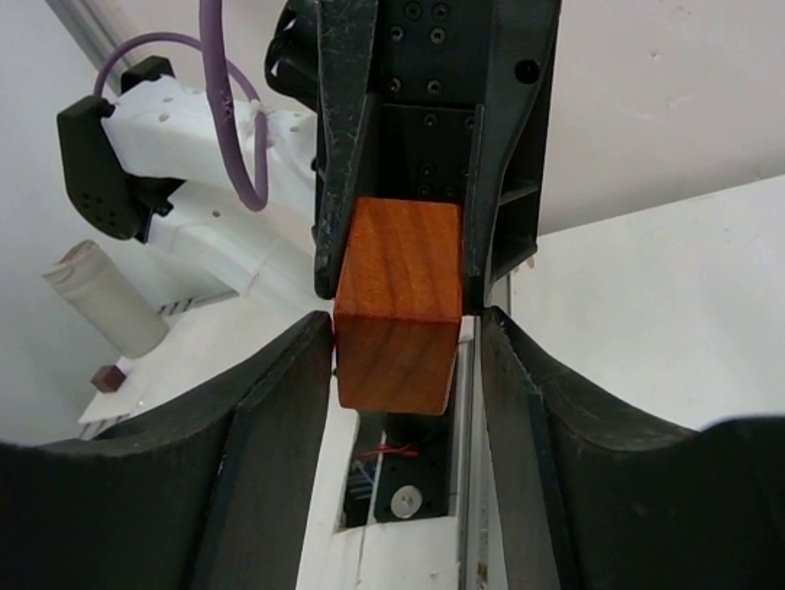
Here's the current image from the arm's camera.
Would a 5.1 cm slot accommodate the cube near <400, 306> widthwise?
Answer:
yes
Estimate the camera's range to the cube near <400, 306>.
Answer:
About 13.7 cm.
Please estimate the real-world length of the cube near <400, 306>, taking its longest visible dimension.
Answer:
Roughly 5.8 cm.
